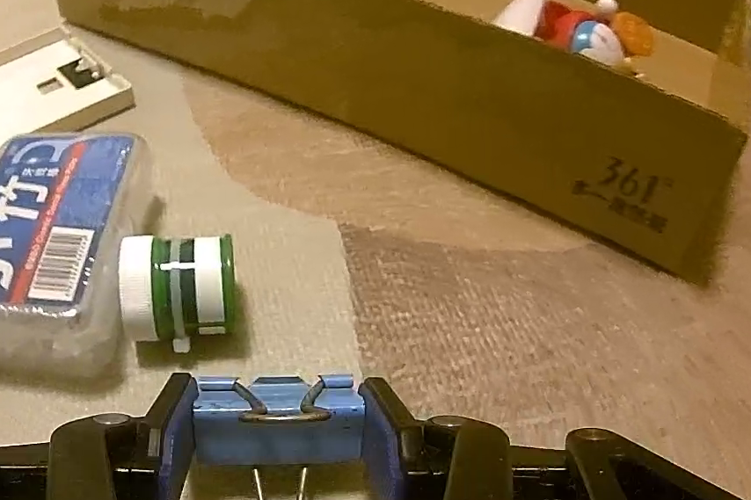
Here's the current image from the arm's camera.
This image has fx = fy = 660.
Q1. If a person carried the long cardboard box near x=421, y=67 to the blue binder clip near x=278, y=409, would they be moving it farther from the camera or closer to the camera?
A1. closer

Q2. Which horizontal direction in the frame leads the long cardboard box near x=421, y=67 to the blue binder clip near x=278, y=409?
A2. left

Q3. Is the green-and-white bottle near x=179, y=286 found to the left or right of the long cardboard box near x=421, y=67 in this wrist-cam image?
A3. left

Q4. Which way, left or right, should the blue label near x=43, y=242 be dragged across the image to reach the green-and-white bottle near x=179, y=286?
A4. right

